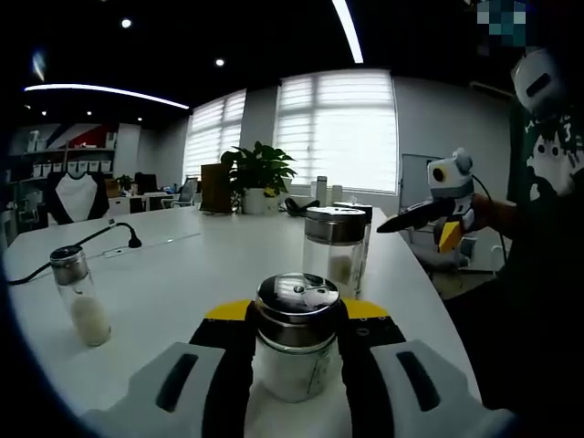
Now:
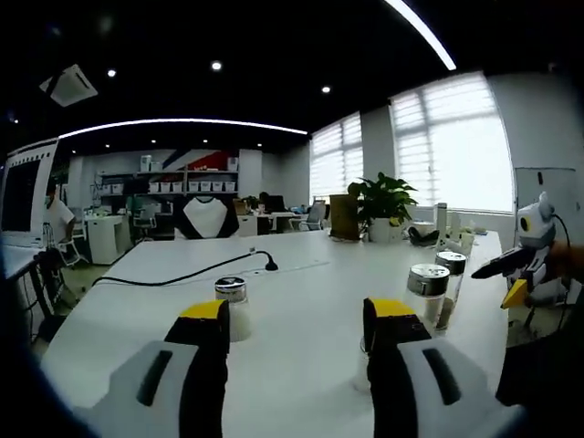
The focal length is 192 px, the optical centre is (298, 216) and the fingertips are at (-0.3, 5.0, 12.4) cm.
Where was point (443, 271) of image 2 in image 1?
[356, 211]
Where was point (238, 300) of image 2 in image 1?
[78, 279]
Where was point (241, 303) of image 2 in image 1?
[83, 283]
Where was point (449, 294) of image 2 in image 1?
[364, 243]
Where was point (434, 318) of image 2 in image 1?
[352, 274]
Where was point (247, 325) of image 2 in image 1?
[103, 320]
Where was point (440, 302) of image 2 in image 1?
[358, 252]
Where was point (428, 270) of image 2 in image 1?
[334, 210]
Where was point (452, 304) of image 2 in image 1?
[362, 262]
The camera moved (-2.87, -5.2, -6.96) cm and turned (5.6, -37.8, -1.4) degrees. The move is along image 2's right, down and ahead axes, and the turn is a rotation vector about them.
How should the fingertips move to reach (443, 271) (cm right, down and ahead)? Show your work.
Match in image 1: (356, 211)
Lens distortion: too large to triangulate
Estimated depth ~ 16.9 cm
Right of the camera ~ 16.9 cm
Down from the camera ~ 6.3 cm
From the fingertips = (right, down, depth) - fingertips = (16.9, 6.3, 16.9) - (-0.3, 5.0, 12.4) = (17.2, 1.3, 4.5) cm
If I closed now, would that point be between the fingertips? no
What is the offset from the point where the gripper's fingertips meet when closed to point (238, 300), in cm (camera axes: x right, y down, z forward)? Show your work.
Match in image 1: (78, 279)
Lens distortion: significant, but it mostly cancels in the depth
Corrected for the turn = (78, 279) rotated by (-5.6, 37.8, 1.4) degrees = (257, 273)
Parallax in y = 273 - 300 = -27 px
Pixels from centre = 273 - 216 = 57 px
Depth = (focal length * move down - pixels from centre * move ahead) / parallax = (192 * (-5.2) - 57 * (-6.96)) / (-27) = (-998.4 - (-396.72)) / (-27) = -601.68 / (-27) = 22.3 cm
Right of the camera ~ -7.7 cm
Down from the camera ~ 10.8 cm
From the fingertips = (right, down, depth) - fingertips = (-7.7, 10.8, 22.3) - (-0.3, 5.0, 12.4) = (-7.4, 5.8, 9.9) cm
If I closed now, would that point be between the fingertips? no
